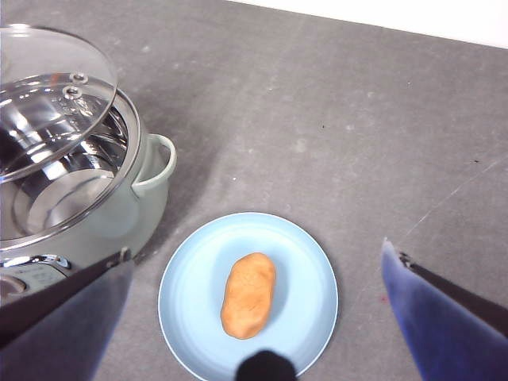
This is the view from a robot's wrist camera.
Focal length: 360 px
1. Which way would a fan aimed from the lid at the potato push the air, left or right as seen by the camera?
right
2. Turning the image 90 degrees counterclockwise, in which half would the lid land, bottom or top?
bottom
